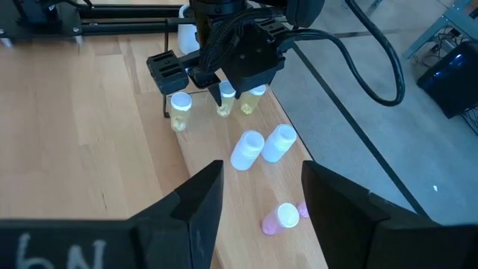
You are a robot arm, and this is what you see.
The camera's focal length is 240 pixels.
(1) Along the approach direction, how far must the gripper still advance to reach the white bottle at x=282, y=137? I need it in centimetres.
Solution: 21.3 cm
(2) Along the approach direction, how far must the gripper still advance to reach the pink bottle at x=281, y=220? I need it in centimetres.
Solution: 12.0 cm
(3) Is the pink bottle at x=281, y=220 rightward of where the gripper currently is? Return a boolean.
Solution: true
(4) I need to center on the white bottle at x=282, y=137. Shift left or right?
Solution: right
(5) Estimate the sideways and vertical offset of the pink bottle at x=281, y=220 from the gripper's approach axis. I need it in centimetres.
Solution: right 3.6 cm and down 12.8 cm
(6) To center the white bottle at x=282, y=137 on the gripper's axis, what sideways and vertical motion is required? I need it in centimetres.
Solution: right 4.9 cm and down 6.8 cm
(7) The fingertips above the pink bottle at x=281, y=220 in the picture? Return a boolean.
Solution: true
